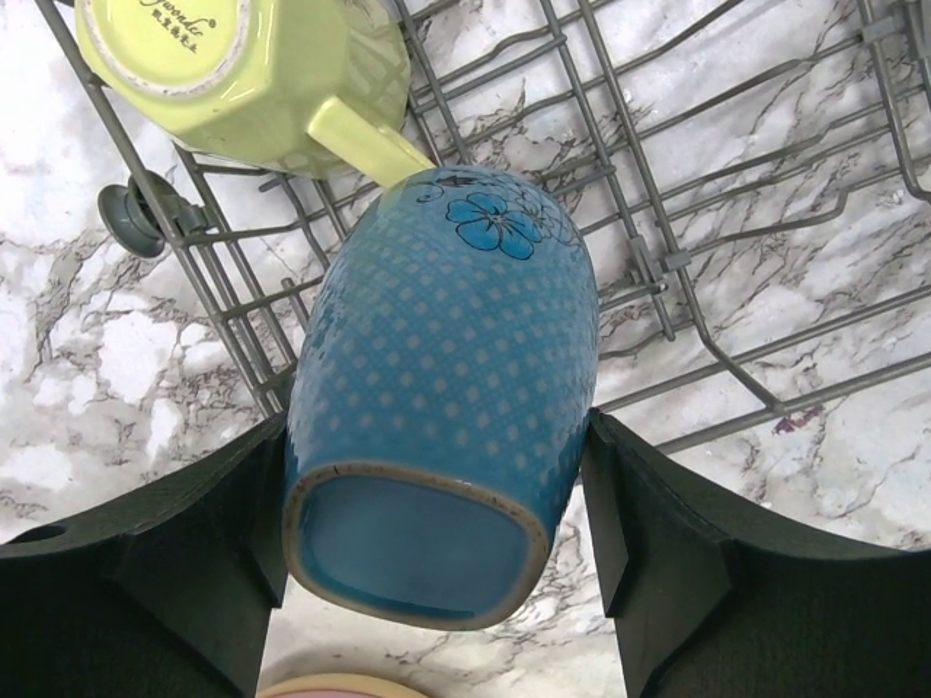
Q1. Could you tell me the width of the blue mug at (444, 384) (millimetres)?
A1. ~63 millimetres

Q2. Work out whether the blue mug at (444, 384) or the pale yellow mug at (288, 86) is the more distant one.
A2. The pale yellow mug

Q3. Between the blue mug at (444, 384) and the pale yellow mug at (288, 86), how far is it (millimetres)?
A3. ~110 millimetres

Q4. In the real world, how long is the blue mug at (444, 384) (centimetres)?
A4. ~11.3 centimetres

